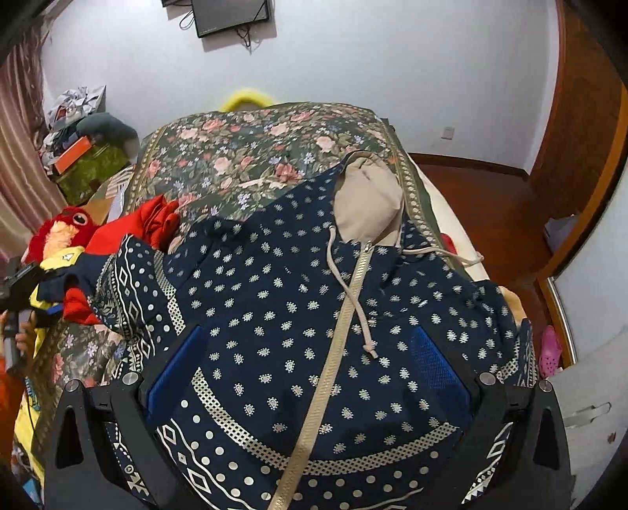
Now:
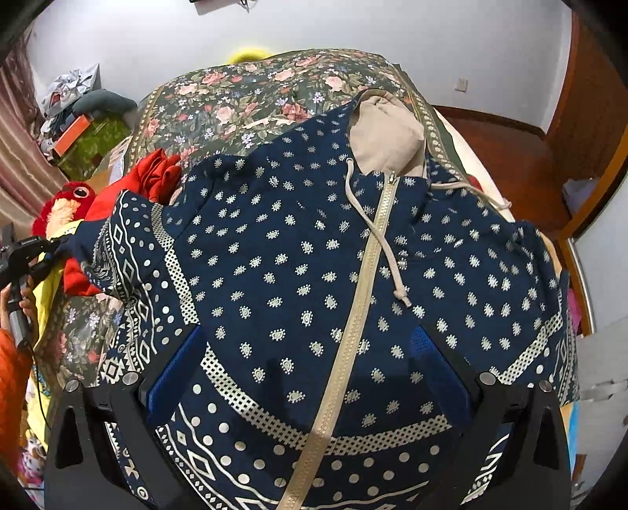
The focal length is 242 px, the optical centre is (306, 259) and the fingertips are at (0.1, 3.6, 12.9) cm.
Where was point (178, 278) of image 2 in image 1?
[179, 324]
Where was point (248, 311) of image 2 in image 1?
[241, 358]
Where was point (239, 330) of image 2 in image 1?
[233, 373]
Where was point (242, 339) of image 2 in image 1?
[235, 381]
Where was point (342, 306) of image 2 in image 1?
[319, 357]
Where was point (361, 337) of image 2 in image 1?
[334, 383]
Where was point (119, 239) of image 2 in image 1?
[124, 281]
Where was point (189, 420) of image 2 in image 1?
[189, 444]
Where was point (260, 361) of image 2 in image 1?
[250, 398]
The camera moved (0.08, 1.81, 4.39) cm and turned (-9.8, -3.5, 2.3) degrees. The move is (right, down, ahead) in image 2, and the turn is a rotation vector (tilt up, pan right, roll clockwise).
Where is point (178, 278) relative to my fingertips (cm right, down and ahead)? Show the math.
Match in image 1: (179, 324)
Lens distortion: too large to triangulate
Depth ≈ 22.6 cm
Right of the camera ≈ -13.3 cm
Down from the camera ≈ 2.0 cm
From the fingertips = (right, down, depth) − fingertips = (-13.3, 2.0, 22.6) − (0.1, 3.6, 12.9) = (-13.4, -1.6, 9.7) cm
Between the fingers? no
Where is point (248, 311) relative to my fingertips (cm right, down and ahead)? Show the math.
Match in image 1: (241, 358)
Lens distortion: too large to triangulate
Depth ≈ 19.4 cm
Right of the camera ≈ -4.8 cm
Down from the camera ≈ 4.3 cm
From the fingertips = (right, down, depth) − fingertips = (-4.8, 4.3, 19.4) − (0.1, 3.6, 12.9) = (-4.9, 0.7, 6.5) cm
Between the fingers? no
